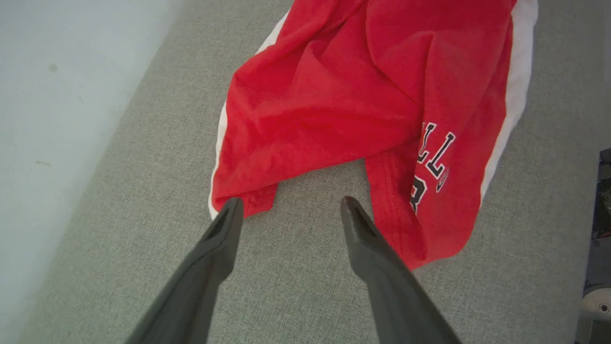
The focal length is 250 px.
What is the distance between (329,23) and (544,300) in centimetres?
27.2

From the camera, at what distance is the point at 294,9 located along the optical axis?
0.216 metres

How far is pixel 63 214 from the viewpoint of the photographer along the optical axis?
13.13 inches

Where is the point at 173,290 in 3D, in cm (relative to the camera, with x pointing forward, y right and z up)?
(6.1, -3.3, -2.9)

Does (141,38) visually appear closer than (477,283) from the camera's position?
No

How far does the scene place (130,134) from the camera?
290mm

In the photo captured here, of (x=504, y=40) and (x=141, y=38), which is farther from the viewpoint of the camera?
(x=141, y=38)

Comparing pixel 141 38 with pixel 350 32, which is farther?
pixel 141 38

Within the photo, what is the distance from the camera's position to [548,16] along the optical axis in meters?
0.228

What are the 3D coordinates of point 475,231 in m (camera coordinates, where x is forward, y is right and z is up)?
(0.184, 0.127, -0.044)

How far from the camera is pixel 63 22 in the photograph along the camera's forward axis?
27.0 centimetres

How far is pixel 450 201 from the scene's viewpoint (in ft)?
0.515

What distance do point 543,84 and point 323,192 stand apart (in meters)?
0.218

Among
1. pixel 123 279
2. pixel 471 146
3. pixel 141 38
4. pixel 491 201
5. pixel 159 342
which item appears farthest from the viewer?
pixel 141 38

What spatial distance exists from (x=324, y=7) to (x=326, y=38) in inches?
1.00

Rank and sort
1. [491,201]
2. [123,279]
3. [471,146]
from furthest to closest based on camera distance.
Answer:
[123,279]
[491,201]
[471,146]

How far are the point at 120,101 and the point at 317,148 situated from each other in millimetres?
368

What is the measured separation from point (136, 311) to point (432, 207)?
0.255m

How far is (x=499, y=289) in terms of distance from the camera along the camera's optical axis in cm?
17.5

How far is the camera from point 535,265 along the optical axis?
7.02 inches

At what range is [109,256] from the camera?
241 millimetres

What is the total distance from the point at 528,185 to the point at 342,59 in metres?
0.177

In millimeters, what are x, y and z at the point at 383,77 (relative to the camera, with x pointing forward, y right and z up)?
(179, 57, 69)
